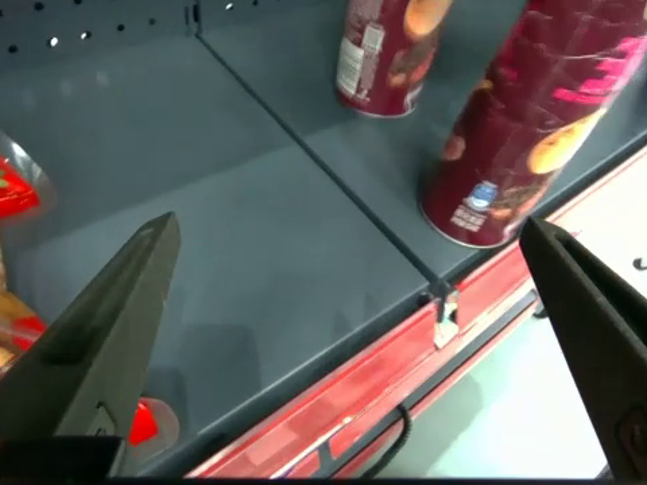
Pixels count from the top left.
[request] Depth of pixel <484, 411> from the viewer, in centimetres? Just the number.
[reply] 117.6
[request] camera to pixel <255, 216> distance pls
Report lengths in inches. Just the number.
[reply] 10.6
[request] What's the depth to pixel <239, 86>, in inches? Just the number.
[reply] 13.5
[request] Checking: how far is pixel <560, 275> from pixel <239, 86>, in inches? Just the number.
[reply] 11.5
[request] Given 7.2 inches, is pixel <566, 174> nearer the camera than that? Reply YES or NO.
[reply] NO
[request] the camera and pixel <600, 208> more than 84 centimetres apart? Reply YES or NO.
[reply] NO
